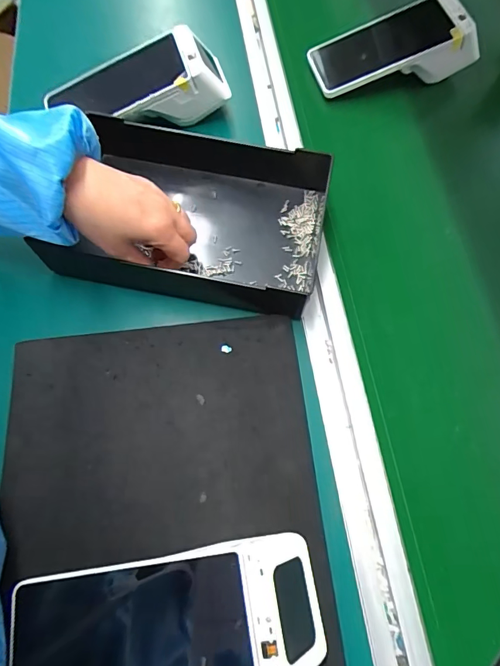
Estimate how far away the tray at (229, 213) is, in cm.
40.0
